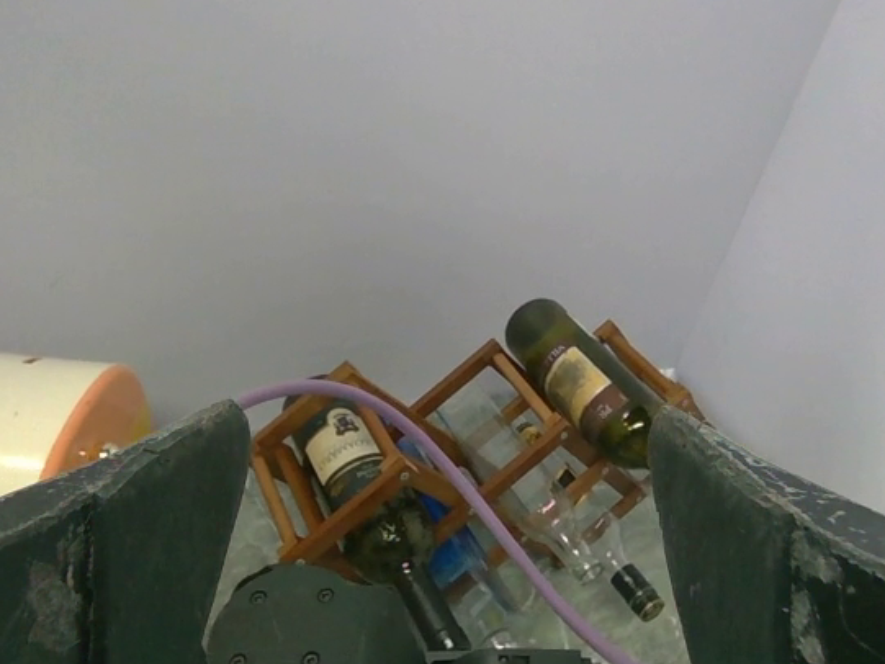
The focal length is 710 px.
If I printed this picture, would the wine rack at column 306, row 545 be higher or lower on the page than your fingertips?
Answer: lower
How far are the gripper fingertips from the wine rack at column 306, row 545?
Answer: 0.431 metres
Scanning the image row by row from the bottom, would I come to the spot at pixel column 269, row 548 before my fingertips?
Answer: yes
